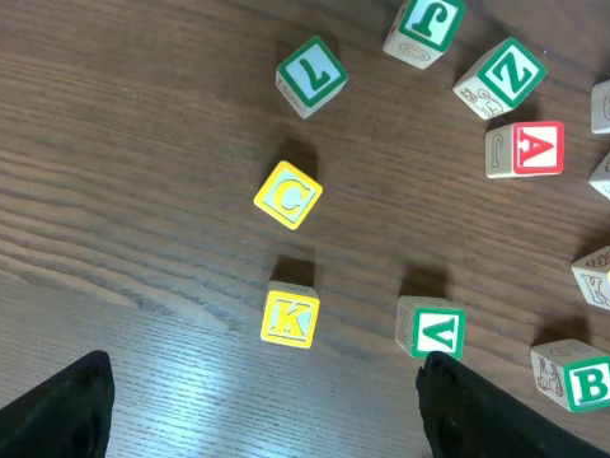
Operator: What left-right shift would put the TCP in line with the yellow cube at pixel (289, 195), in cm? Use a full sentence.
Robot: The horizontal offset in the image from the tool tip to the yellow cube at pixel (289, 195) is 1.5 centimeters to the right.
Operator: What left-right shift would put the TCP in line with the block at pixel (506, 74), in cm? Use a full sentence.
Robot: The horizontal offset in the image from the tool tip to the block at pixel (506, 74) is 13.7 centimeters to the right.
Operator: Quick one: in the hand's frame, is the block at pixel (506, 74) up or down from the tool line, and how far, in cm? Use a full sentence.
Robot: For the arm to point straight at the block at pixel (506, 74), its up/down shift in the gripper frame is 4.9 centimeters up.
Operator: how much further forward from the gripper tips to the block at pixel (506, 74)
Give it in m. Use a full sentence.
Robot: In the pointing direction, the distance still to close between the jaws and the block at pixel (506, 74) is 0.174 meters.
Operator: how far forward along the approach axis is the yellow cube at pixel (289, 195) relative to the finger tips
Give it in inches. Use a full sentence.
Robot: The approach depth from the fingertips to the yellow cube at pixel (289, 195) is about 5.8 inches.
